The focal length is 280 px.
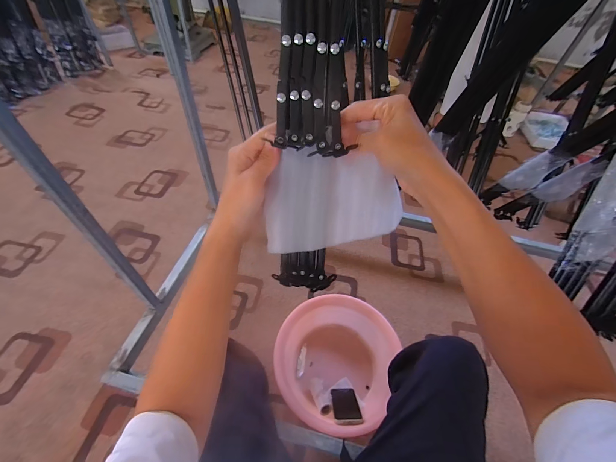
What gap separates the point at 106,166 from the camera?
1.397m

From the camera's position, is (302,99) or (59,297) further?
(59,297)

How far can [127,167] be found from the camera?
4.640 feet

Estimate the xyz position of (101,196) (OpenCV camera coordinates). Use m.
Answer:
(-0.959, -0.158, 1.276)

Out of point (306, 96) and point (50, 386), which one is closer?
point (306, 96)

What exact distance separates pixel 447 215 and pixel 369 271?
0.911 m

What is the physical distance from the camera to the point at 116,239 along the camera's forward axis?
1074 mm

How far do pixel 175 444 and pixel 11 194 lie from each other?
5.041ft

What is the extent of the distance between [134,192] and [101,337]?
0.675m

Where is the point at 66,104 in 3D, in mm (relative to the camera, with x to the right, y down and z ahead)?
(-1435, -754, 1634)

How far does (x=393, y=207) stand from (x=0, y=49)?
2405mm

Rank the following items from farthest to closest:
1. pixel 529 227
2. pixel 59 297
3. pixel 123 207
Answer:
pixel 123 207 > pixel 59 297 > pixel 529 227

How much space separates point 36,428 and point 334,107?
105.9 cm

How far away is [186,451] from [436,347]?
39.0 cm

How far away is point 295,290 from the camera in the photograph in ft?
3.502

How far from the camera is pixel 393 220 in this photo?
316 mm

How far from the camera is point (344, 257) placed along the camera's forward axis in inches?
45.79

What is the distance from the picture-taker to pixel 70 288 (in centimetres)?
101.9

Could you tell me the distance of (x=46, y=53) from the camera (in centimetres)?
172.2

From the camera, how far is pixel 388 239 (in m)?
1.214

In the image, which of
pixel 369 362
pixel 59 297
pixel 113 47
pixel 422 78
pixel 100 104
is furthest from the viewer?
pixel 113 47

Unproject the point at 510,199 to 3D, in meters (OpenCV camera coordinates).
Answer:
(0.534, -0.084, 0.727)

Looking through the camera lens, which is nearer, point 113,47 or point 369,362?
point 369,362
